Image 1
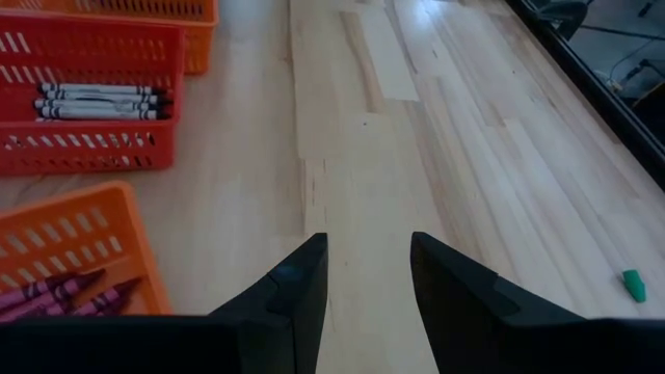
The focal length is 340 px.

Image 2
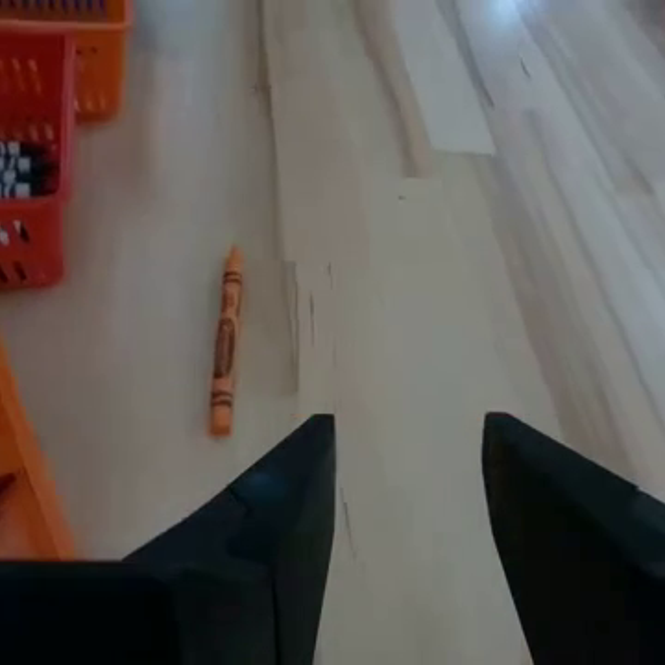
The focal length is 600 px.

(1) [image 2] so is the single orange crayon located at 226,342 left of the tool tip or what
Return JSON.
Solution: {"answer": true}
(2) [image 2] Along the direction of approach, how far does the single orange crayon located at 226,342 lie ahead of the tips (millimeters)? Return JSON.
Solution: {"answer_mm": 135}
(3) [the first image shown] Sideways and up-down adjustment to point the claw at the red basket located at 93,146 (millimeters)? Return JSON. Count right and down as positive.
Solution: {"right_mm": -167, "down_mm": -5}
